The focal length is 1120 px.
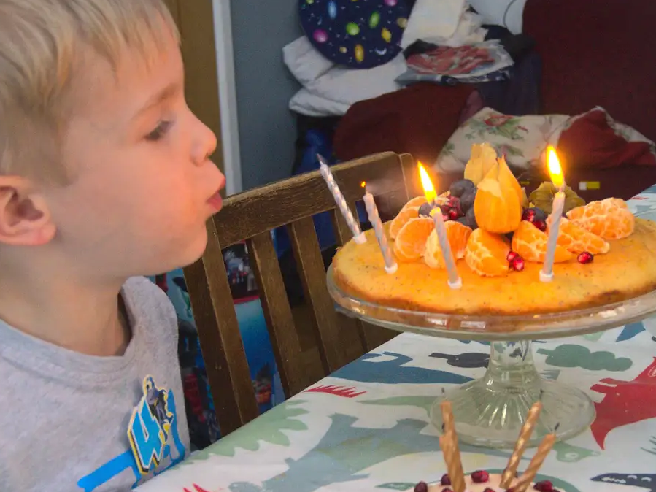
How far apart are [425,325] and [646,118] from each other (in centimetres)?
354

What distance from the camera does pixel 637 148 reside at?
3.77 m

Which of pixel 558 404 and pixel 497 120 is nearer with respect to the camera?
pixel 558 404

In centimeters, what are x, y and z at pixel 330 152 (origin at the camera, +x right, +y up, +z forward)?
(1, 36, 434)

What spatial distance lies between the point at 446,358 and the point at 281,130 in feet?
11.9

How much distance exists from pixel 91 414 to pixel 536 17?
3640 mm

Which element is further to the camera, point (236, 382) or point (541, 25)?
point (541, 25)

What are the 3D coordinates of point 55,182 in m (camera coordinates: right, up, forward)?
(-0.22, 0.05, 0.92)

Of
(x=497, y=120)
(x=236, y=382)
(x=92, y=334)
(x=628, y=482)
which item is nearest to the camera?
(x=628, y=482)

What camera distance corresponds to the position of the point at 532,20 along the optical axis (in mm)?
4361

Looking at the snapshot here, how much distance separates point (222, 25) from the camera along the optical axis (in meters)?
4.31

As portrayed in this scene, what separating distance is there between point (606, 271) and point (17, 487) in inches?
20.4

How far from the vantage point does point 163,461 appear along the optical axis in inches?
42.7

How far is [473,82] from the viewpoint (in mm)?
4178

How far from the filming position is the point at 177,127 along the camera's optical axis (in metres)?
0.96

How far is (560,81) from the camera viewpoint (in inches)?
170

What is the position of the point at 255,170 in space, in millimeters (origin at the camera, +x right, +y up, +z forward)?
(-294, 309, 4603)

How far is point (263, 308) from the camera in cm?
135

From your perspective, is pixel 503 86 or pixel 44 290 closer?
pixel 44 290

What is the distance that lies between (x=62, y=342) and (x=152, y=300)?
210 millimetres

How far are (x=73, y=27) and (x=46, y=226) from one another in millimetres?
167

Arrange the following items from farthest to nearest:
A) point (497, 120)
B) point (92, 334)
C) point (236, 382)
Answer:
point (497, 120), point (236, 382), point (92, 334)

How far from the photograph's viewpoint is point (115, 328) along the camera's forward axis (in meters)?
1.11
